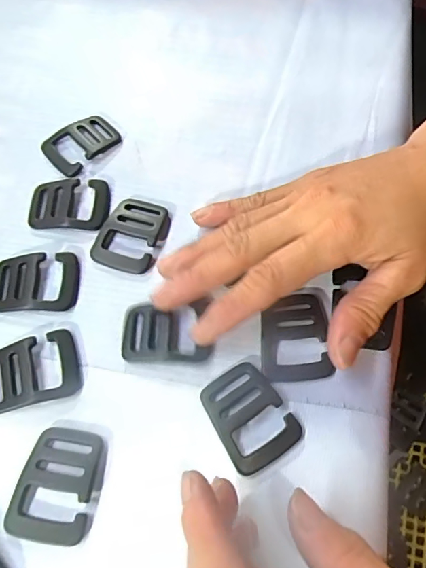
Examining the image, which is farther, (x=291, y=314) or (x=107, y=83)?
(x=107, y=83)

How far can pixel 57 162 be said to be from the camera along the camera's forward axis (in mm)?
280

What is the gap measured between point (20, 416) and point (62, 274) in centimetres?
7.1

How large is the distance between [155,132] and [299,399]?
0.591 ft

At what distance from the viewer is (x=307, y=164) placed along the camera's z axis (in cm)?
27.3

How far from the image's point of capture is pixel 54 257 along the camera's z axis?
0.836 feet

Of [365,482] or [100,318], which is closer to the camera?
[365,482]

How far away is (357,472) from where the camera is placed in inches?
7.89

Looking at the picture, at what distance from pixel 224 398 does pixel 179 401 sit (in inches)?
0.86

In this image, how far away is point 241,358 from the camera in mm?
225

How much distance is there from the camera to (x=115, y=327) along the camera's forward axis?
236 millimetres

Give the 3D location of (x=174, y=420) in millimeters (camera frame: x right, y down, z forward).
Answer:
(-17, 62, 218)

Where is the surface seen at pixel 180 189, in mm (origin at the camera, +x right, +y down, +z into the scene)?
(-19, -55, 268)

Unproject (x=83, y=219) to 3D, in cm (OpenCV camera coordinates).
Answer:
(-7.1, -3.6, 26.1)

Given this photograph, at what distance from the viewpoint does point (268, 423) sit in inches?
8.30

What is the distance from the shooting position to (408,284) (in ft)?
0.675

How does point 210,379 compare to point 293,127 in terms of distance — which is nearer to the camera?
point 210,379

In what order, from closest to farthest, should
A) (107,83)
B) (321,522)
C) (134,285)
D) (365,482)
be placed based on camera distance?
(321,522) < (365,482) < (134,285) < (107,83)

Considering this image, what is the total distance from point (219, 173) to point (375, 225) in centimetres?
10.7

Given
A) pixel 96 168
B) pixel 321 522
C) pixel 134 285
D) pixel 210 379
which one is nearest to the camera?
pixel 321 522

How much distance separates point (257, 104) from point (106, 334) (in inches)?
6.74

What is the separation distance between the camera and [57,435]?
215mm

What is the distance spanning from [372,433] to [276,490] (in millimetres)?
49
